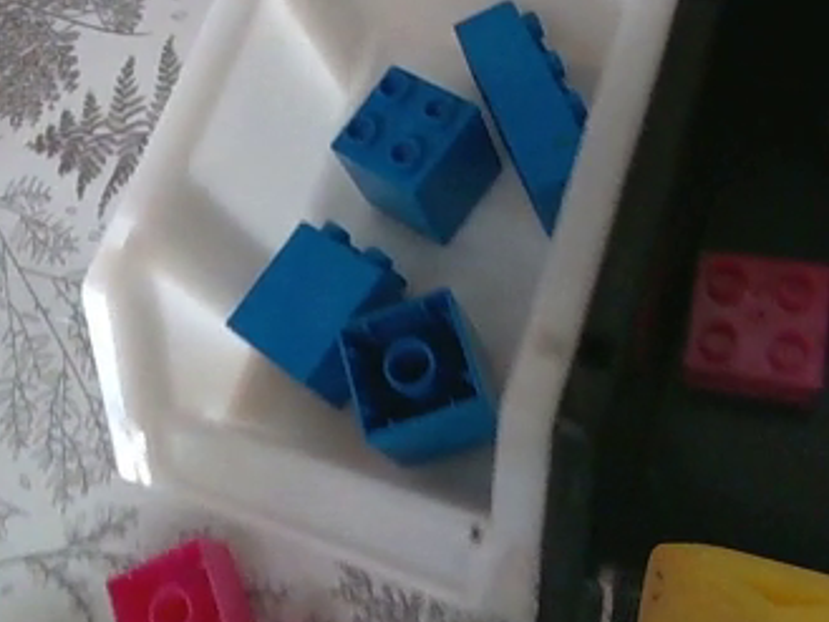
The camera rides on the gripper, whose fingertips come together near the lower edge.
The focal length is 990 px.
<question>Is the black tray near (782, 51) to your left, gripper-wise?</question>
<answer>no</answer>
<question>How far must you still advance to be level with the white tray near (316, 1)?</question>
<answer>23.5 centimetres</answer>
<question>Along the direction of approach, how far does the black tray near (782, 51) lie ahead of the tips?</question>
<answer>19.3 centimetres</answer>
